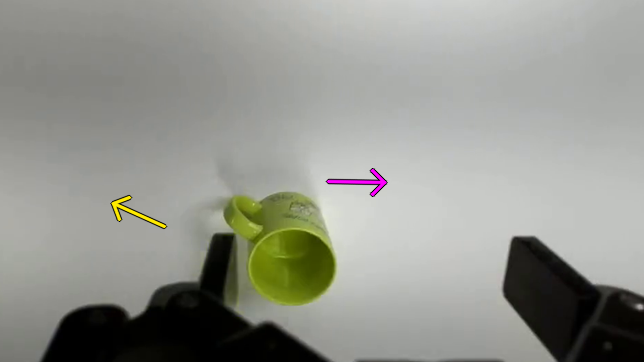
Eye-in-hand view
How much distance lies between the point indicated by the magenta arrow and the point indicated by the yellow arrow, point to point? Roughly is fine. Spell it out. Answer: Twenty-nine centimetres.
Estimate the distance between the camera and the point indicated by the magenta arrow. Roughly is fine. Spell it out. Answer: Fifty-six centimetres.
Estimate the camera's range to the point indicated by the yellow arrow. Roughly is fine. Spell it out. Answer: Fifty-three centimetres.
